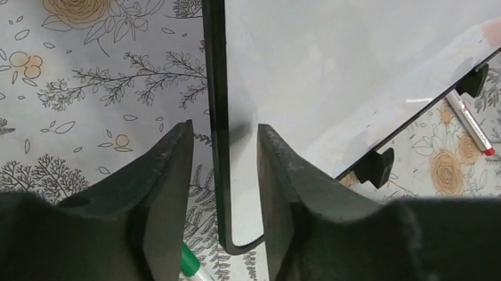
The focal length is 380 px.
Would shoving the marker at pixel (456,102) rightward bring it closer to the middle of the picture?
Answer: no
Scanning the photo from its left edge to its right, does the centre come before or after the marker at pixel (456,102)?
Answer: before
